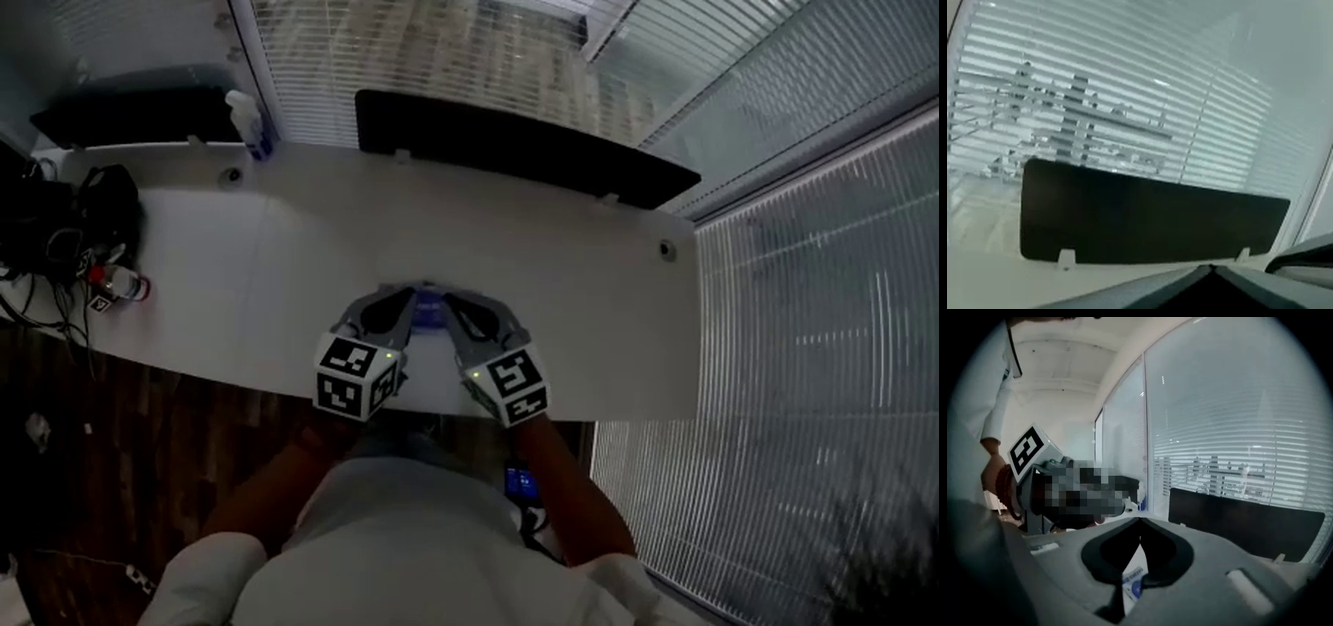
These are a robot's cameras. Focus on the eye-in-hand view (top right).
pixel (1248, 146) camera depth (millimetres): 546
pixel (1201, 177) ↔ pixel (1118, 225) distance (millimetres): 233
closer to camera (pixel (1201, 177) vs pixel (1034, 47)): pixel (1034, 47)
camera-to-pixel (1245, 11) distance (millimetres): 440
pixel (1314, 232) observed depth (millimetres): 673
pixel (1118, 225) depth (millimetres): 483
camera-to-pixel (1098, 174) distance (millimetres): 446
